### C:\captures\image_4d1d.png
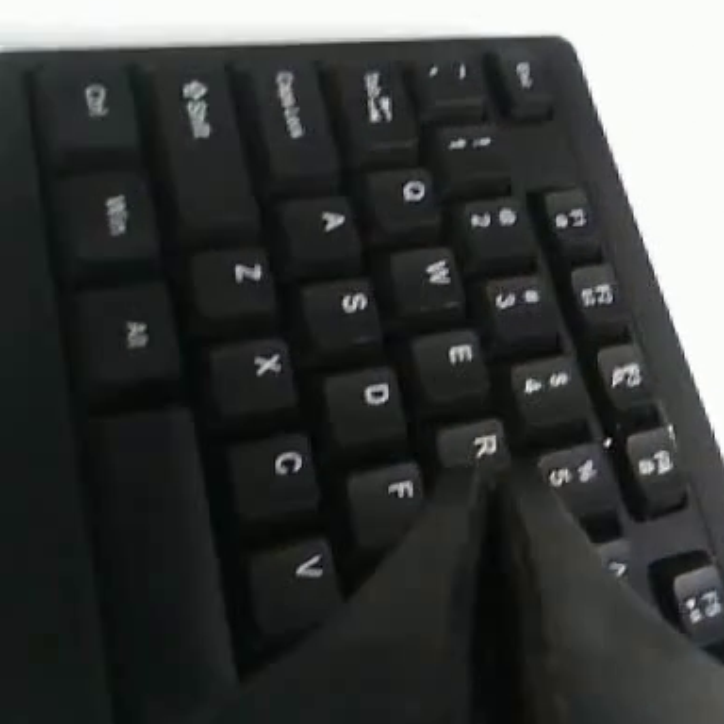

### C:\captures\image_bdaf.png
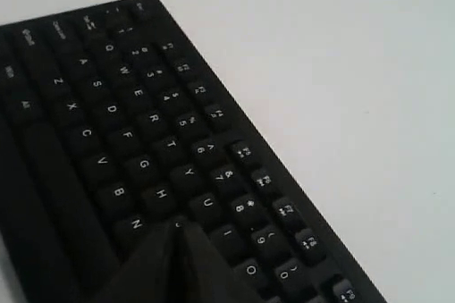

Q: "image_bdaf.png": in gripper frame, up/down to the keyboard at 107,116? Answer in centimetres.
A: 0.8 centimeters up
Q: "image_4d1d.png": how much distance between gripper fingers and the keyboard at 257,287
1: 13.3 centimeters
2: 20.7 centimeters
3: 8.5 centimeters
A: 3: 8.5 centimeters
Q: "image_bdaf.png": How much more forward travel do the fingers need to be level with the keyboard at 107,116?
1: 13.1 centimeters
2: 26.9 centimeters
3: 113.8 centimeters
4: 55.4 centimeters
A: 1: 13.1 centimeters
